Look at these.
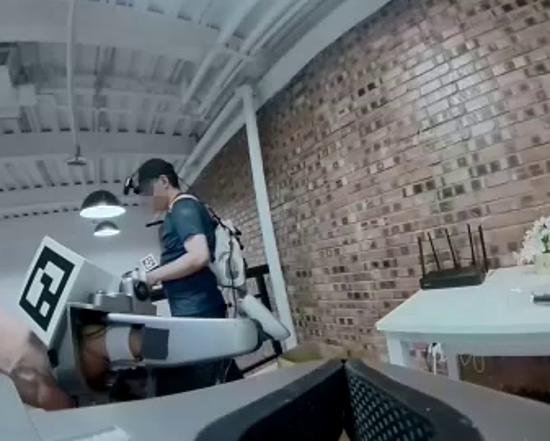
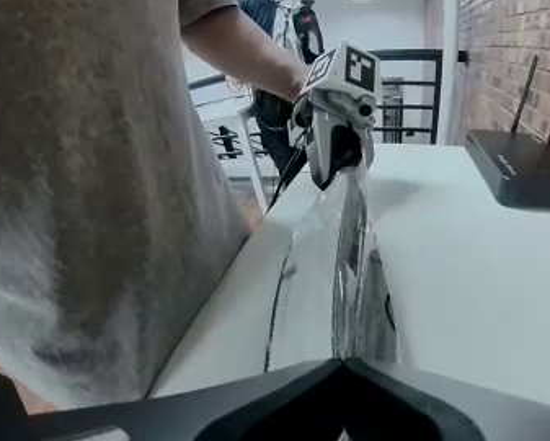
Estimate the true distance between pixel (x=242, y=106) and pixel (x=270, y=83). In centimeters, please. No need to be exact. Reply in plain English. Best guess: 128 centimetres.
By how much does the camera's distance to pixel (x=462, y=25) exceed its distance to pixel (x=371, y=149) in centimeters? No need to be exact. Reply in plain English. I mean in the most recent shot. That's about 80 centimetres.
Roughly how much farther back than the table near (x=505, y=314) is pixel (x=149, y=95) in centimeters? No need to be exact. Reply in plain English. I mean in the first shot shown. Roughly 206 centimetres farther from the camera.
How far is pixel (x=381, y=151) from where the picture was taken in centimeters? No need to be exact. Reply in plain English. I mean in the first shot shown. About 125 centimetres from the camera.
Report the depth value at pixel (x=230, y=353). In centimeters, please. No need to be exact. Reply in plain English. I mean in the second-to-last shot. I'd say 14 centimetres.
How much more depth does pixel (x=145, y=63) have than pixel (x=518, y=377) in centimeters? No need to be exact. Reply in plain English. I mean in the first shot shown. Depth difference is 156 centimetres.
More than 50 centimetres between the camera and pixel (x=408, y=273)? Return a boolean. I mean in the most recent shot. False
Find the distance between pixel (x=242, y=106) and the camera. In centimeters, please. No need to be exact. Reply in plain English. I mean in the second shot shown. Close to 155 centimetres.
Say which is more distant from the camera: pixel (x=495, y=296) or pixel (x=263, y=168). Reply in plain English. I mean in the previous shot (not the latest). Pixel (x=263, y=168) is further away.
